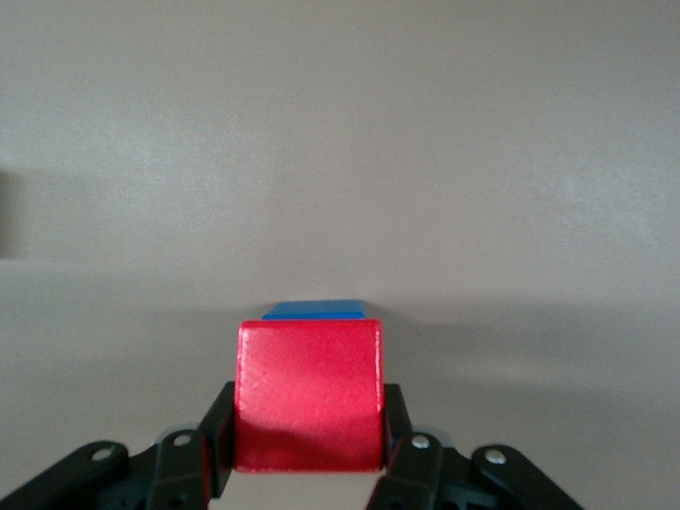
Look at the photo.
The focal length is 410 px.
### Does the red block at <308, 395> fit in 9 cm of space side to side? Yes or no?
yes

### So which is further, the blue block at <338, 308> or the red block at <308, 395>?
the blue block

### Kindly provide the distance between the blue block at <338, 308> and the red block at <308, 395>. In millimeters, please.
75 mm

